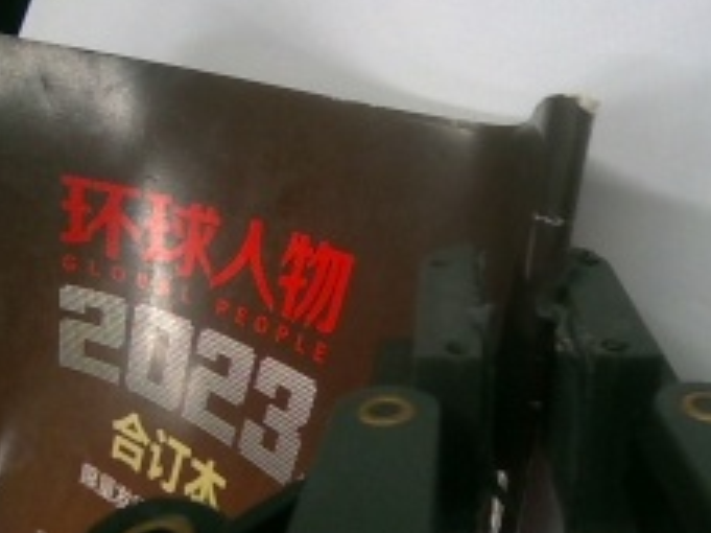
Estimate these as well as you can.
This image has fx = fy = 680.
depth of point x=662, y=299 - 3.8 inches.
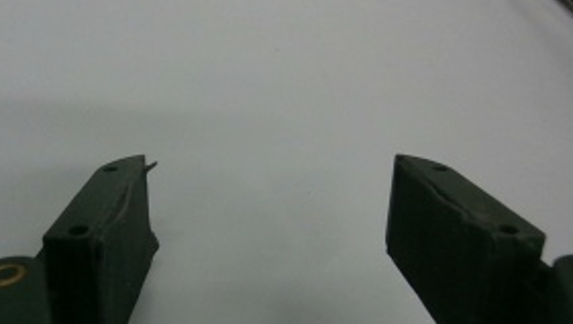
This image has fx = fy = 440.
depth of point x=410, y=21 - 9.7 inches.
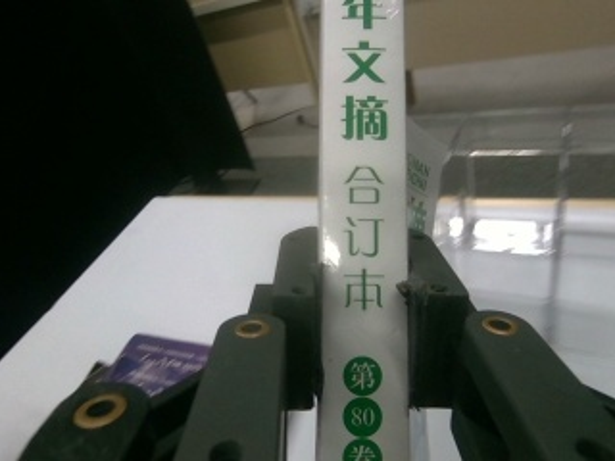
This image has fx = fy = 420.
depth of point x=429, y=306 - 3.0 inches.
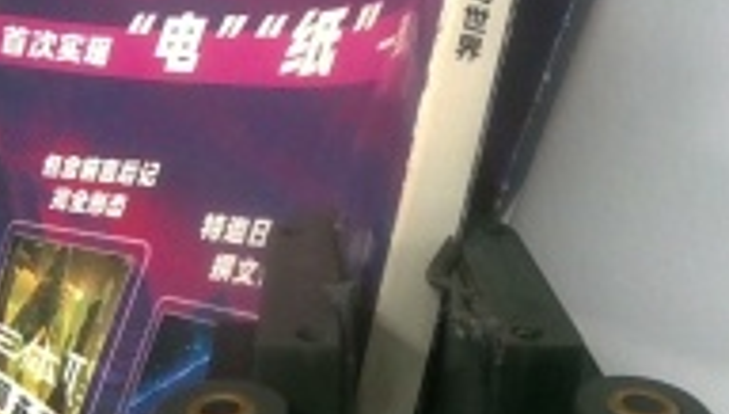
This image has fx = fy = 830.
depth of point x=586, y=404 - 2.8 inches.
